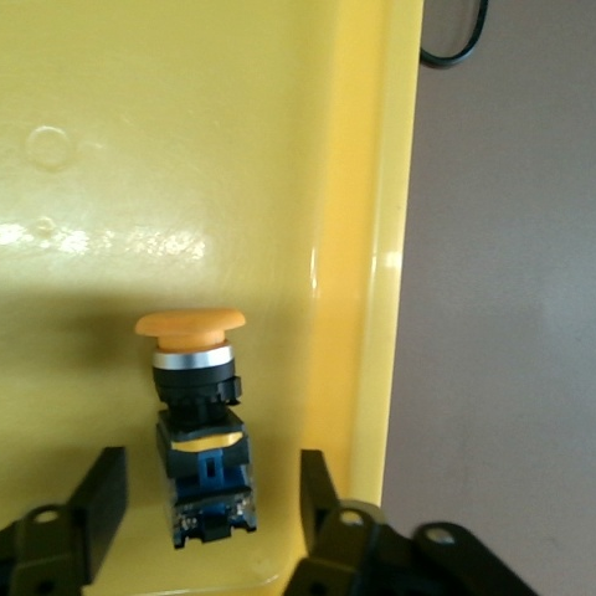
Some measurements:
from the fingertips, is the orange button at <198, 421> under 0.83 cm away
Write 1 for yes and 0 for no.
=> 0
